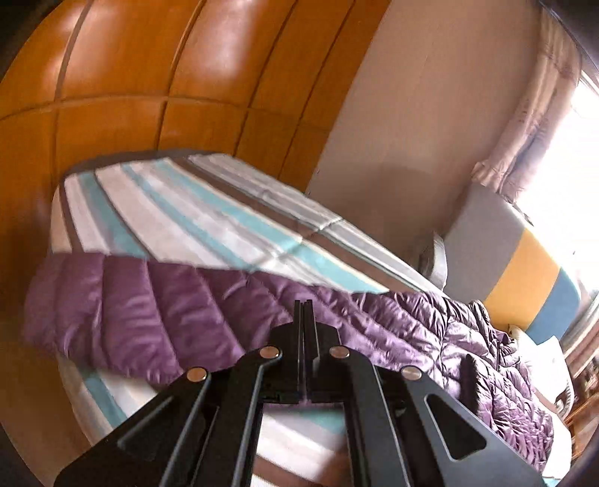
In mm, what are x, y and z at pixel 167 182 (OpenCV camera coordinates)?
(-228, -115, 341)

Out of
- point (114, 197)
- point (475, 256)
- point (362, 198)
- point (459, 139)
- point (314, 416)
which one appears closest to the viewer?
point (314, 416)

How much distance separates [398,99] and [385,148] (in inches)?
13.13

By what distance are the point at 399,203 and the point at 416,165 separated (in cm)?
25.0

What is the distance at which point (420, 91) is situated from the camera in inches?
37.47

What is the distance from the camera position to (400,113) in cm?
106.5

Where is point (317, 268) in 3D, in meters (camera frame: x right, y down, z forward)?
(0.025, 0.025, 0.298)

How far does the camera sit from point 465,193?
2.752 feet

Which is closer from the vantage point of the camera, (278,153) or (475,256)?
(475,256)

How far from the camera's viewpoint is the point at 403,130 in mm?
1095

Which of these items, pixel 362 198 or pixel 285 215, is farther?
pixel 362 198

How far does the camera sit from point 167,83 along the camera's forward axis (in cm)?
45.6

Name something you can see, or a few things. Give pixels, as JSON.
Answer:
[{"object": "jacket", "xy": [149, 307]}, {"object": "wooden wardrobe", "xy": [149, 75]}]

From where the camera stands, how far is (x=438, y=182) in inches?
42.25

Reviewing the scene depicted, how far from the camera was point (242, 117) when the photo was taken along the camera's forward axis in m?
0.778

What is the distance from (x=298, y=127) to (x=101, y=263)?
3.721 ft

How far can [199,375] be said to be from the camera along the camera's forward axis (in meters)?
0.062

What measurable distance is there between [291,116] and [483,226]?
3.397 ft
